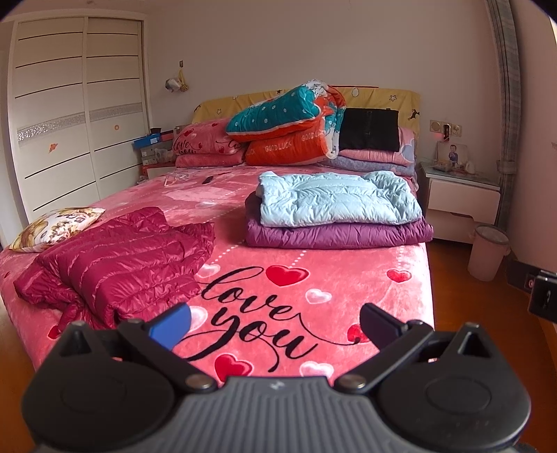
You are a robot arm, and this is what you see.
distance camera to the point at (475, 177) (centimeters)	129.3
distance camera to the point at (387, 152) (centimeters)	129.7
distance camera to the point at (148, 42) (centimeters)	196.1
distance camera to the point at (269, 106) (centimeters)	132.8
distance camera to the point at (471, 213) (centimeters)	123.3
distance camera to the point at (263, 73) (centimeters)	177.9
